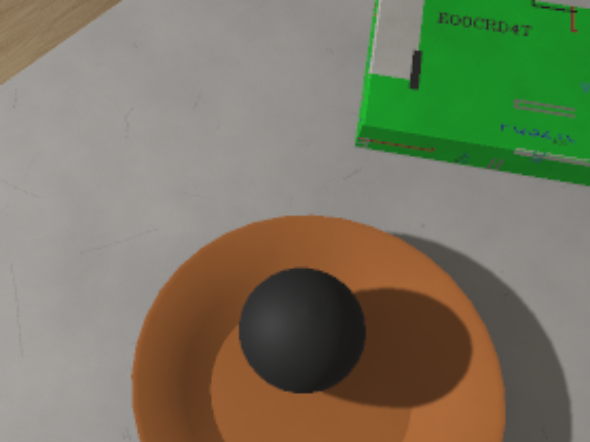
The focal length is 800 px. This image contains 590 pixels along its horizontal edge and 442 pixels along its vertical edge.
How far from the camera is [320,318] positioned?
0.34m

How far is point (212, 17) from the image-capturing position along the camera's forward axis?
0.48 m

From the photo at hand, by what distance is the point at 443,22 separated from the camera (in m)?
0.47

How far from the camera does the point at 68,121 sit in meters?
0.44

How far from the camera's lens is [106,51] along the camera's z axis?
46.0 centimetres

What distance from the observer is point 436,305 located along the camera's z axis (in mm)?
398
